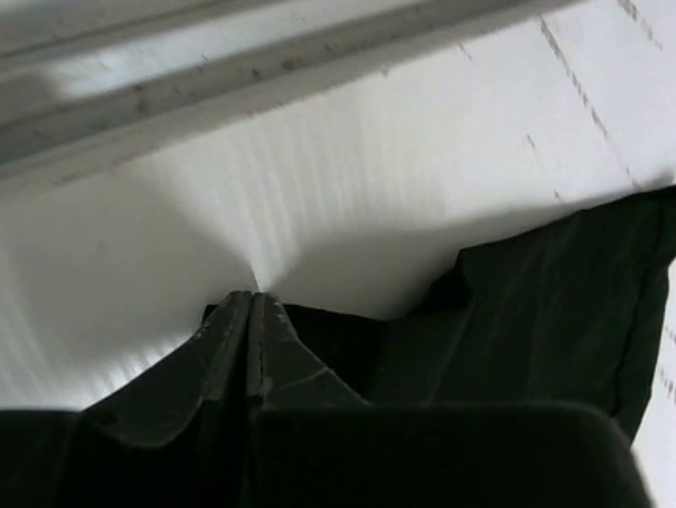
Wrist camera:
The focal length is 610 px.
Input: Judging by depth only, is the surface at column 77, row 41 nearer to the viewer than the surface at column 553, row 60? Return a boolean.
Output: True
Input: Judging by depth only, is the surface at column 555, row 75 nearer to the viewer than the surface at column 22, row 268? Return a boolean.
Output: False
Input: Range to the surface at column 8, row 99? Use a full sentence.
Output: The distance from the camera to the surface at column 8, row 99 is 126 mm.
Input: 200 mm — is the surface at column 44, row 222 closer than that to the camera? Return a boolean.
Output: True
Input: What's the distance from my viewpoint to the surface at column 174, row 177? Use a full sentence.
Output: The depth of the surface at column 174, row 177 is 132 mm.
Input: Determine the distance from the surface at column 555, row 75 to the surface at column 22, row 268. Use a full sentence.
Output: From the surface at column 555, row 75 to the surface at column 22, row 268 it is 161 mm.
